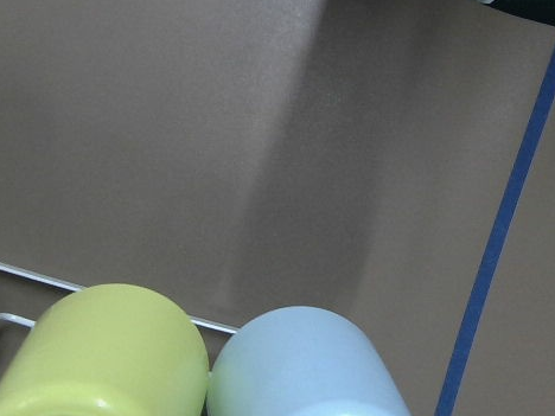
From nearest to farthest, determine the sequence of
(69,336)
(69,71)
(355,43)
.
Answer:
1. (69,336)
2. (69,71)
3. (355,43)

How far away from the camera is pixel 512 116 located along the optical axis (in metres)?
0.339

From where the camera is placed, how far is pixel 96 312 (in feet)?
0.615

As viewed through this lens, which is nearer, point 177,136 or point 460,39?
point 177,136

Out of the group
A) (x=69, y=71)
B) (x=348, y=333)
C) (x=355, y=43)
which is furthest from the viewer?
(x=355, y=43)

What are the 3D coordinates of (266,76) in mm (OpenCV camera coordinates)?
(-7, -77, 320)

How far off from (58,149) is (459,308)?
24.8 cm

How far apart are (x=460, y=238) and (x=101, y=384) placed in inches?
9.50

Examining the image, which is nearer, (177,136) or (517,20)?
(177,136)

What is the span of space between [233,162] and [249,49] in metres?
0.068

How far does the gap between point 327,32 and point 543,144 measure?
5.88 inches

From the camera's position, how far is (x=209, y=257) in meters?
0.309

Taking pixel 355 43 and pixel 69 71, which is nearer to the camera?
pixel 69 71

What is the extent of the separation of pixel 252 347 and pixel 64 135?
6.80 inches

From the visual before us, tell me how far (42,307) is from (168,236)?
77mm

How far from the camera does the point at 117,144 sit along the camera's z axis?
1.003ft

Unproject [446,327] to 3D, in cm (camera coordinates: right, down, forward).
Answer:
(9.9, 7.0, 32.6)

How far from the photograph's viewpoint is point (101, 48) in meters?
0.308

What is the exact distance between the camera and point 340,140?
0.324m

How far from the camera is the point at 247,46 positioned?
319 millimetres

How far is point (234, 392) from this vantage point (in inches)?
7.39

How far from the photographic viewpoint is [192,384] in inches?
7.47

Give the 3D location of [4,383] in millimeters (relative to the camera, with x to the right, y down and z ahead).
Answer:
(-79, 51, 158)
